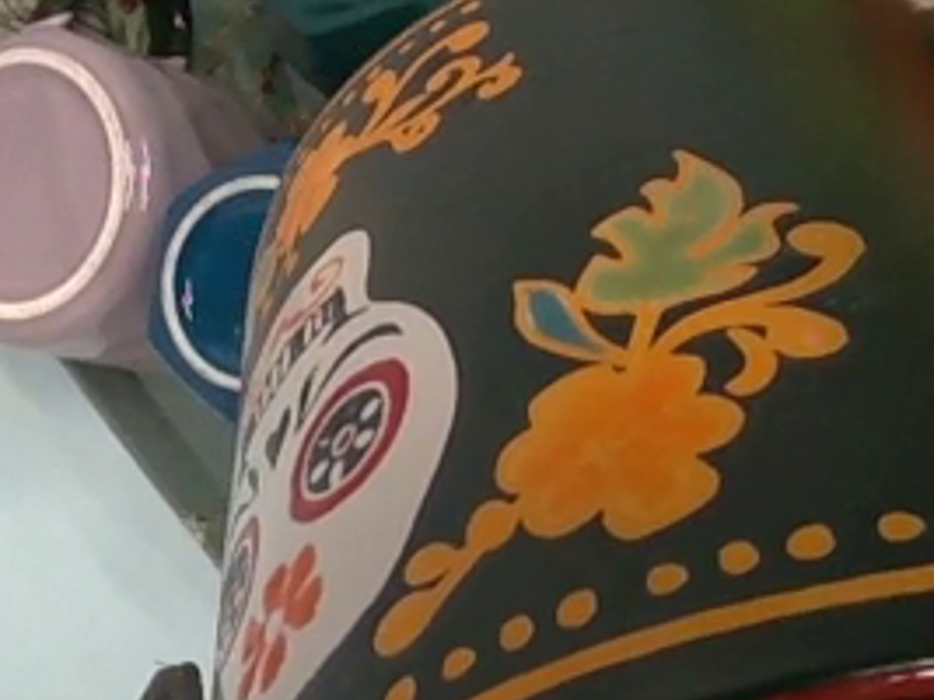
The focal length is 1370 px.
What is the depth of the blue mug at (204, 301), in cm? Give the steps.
Physical size ~ 5.0 cm
Edges: (186, 387), (233, 164)
Size in the image = sqrt((233 - 186)**2 + (387 - 164)**2) = 228 px
Distance = focal length * physical size / size in the image = 1370 * 5.0 / 228 = 30.0 cm
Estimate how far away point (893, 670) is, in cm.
7.3
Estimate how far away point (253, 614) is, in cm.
11.5
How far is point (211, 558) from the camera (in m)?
0.434
